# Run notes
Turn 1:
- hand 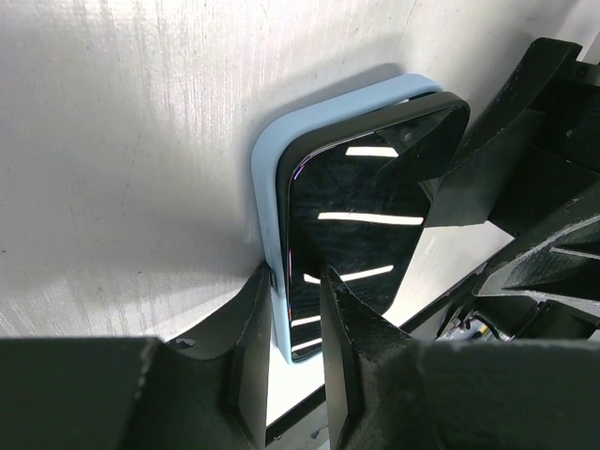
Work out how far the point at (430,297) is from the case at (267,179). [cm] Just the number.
30.9

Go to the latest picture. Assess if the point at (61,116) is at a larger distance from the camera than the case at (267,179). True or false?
False.

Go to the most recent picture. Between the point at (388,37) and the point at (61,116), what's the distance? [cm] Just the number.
9.2

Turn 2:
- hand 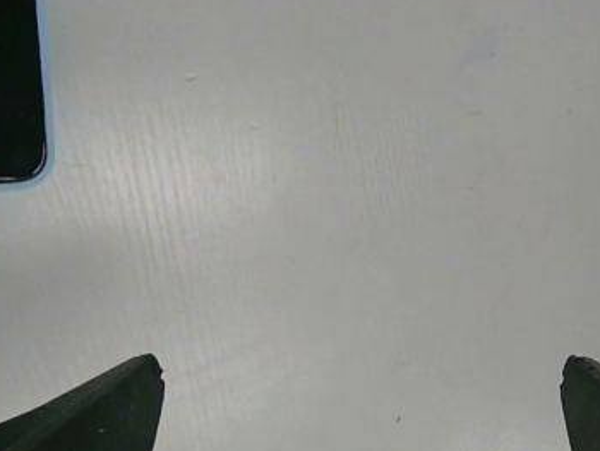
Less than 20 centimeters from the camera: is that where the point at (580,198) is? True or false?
False.

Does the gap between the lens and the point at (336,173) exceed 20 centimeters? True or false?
True.

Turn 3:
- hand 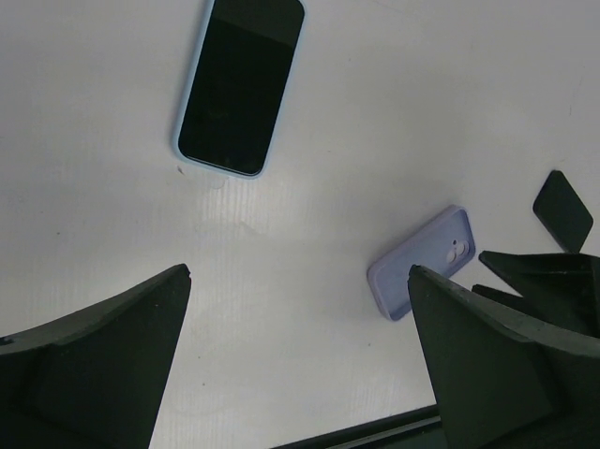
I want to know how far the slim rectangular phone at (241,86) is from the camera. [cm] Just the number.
28.0

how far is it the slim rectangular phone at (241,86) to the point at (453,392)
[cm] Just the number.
25.1

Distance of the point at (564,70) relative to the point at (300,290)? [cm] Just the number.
45.5

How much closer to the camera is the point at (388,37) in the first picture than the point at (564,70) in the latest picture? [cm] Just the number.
36.6

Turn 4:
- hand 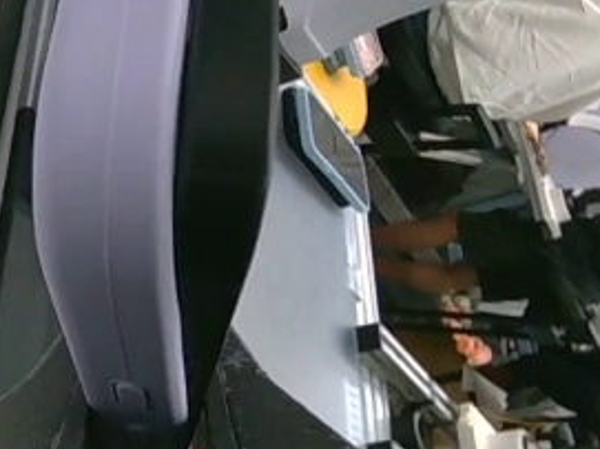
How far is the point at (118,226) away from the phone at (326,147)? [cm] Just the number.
85.6

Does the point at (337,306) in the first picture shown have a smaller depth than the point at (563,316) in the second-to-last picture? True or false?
True.

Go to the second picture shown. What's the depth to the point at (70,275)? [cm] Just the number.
28.9

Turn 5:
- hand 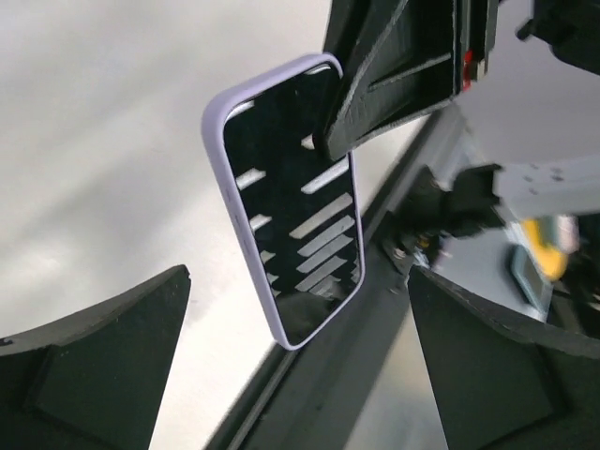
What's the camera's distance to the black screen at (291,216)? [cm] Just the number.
17.5

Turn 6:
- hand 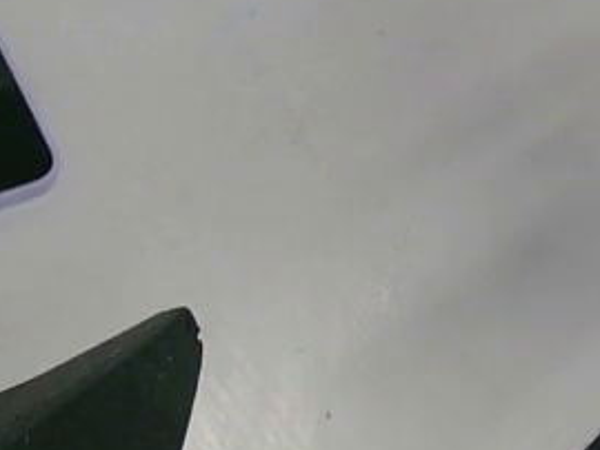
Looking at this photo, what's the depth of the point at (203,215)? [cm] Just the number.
43.1

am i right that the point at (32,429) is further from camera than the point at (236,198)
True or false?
False.

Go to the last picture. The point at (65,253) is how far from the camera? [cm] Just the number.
40.3

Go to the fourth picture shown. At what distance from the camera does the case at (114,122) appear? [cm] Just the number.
6.8

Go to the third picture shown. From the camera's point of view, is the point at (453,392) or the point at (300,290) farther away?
point at (300,290)

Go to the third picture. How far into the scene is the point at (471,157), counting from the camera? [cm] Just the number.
42.5

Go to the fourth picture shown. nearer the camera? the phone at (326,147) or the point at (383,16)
point at (383,16)

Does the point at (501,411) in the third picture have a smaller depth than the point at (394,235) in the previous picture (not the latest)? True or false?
True.

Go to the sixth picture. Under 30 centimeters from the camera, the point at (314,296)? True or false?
False.

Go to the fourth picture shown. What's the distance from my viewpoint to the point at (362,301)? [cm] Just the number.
96.9

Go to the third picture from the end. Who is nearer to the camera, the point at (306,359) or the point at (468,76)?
point at (306,359)

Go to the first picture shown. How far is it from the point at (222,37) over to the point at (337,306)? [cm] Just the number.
7.1

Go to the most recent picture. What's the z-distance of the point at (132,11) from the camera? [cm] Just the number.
45.9

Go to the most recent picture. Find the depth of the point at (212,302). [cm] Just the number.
41.6

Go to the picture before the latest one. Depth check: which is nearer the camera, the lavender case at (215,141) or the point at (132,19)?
lavender case at (215,141)

